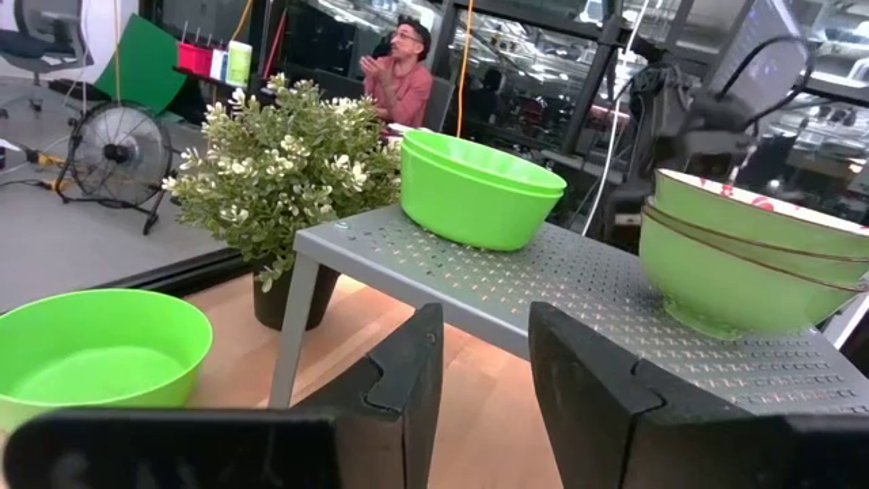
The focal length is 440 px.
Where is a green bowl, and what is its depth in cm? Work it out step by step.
Location: (478, 212)
Endpoints: (402, 184), (537, 227)
Size in pixels = sqrt((537 - 402)^2 + (227 - 184)^2) = 142 px
True size: about 9.4 cm
Distance from the camera = focal length * true size / size in pixels = 440 * 9.4 / 142 = 29.1 cm
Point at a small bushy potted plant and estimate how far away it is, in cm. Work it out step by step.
Location: (296, 169)
Endpoints: (224, 239), (350, 101)
Size in pixels = sqrt((350 - 224)^2 + (239 - 101)^2) = 187 px
True size: about 14.5 cm
Distance from the camera = focal length * true size / size in pixels = 440 * 14.5 / 187 = 34.1 cm
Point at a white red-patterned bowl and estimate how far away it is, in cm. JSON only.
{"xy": [752, 218], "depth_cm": 21.6}
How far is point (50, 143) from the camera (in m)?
2.833
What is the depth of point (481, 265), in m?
0.262
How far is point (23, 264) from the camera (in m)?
1.693
